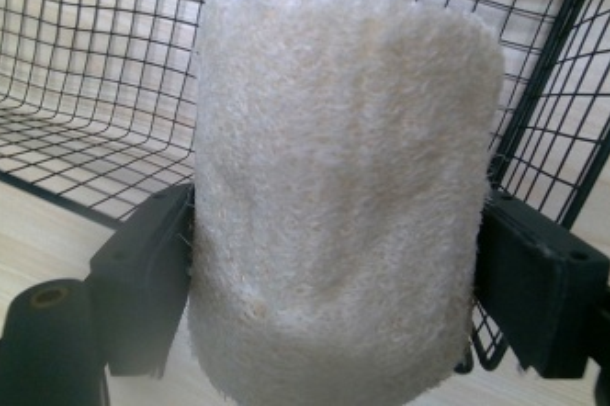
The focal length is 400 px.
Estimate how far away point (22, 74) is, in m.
0.24
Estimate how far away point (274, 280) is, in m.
0.07
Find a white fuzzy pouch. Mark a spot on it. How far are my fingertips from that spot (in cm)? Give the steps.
Where the fingertips would meet: at (322, 215), depth ≈ 11.2 cm
White fuzzy pouch: at (350, 79), depth ≈ 6.1 cm
Ahead = object depth - fingertip depth = 6.1 - 11.2 = -5.1 cm
Right of the fingertips ≈ 0.0 cm
Down from the fingertips ≈ -2.5 cm
Straight-line distance = √(ahead² + right² + down²) = √((-5.1)² + 0.0² + (-2.5)²) = 5.7 cm
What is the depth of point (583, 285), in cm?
6.6
